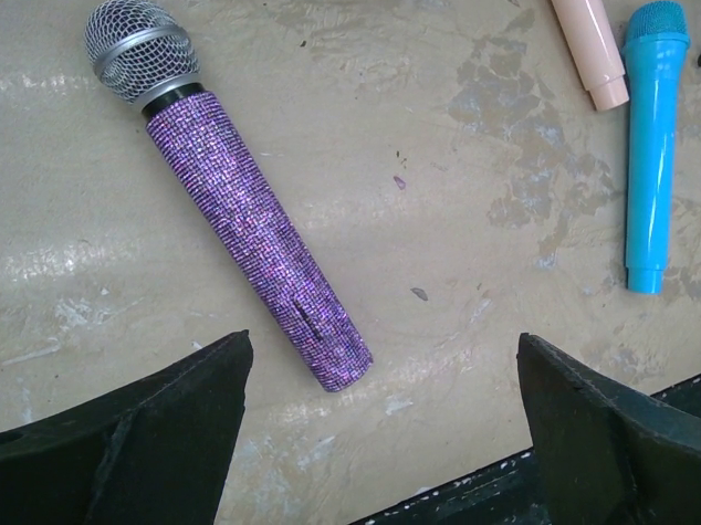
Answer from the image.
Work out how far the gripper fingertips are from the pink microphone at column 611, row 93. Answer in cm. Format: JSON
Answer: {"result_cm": 32.4}
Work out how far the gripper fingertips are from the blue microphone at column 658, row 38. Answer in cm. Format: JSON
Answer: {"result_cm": 35.8}
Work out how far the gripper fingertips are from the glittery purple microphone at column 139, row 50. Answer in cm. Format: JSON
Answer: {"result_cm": 19.4}
